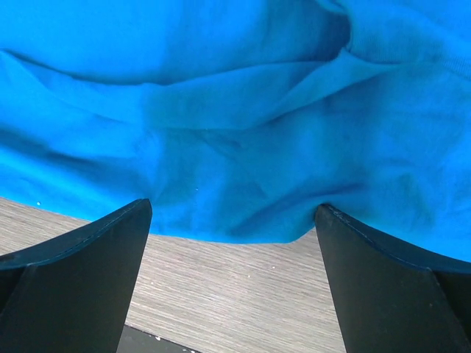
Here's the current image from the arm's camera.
Estimate the straight-line distance from the gripper tips to the blue cloth at (244, 114). [inches] Roughly is fine. Reply in plain English.
From the fingertips, the distance to the blue cloth at (244, 114) comes to 2 inches.
